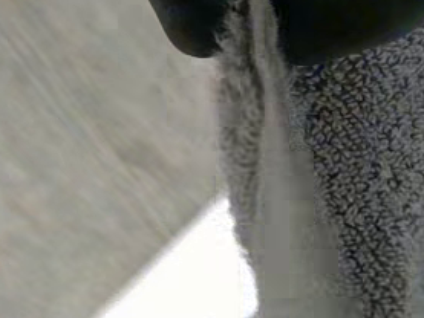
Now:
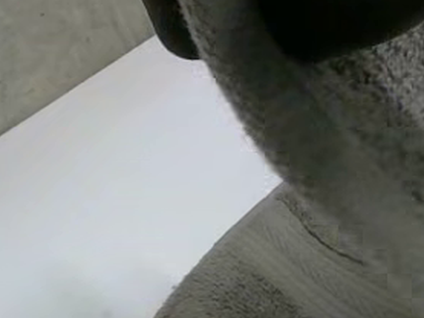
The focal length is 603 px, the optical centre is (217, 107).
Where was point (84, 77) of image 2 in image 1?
[126, 283]
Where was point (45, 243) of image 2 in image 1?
out of view
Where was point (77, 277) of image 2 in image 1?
out of view
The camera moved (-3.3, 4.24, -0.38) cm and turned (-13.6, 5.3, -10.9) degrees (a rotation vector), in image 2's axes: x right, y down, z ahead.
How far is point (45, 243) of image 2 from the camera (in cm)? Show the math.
In image 1: out of view, so can't triangulate
Estimated depth ≈ 41.9 cm
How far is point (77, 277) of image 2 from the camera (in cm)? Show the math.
In image 1: out of view, so can't triangulate
Estimated depth ≈ 37.2 cm
